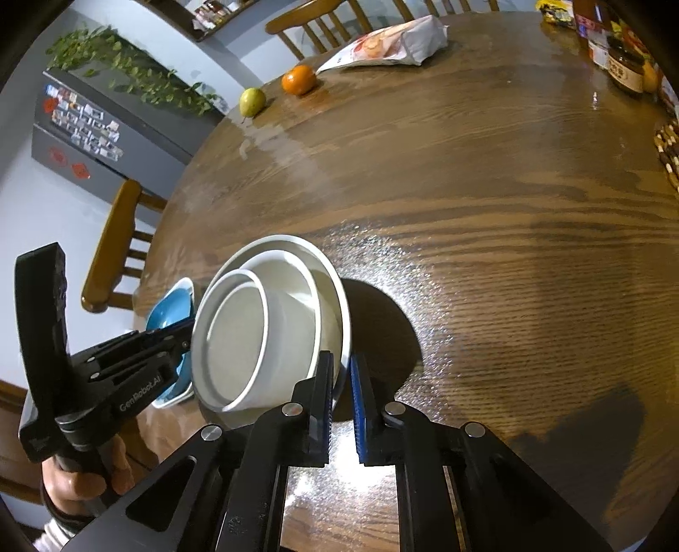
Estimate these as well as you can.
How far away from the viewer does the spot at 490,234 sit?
15.2 cm from the camera.

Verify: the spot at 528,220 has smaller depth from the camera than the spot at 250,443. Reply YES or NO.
NO

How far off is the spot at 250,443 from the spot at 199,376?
Around 11.6 cm.

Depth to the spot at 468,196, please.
Looks like 16.8 cm.

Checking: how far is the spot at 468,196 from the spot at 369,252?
I get 8.8 cm.

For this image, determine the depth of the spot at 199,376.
I'd estimate 15.4 cm.

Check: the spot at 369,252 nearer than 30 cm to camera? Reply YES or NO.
YES

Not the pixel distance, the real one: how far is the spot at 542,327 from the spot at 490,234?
Looks like 7.1 cm.

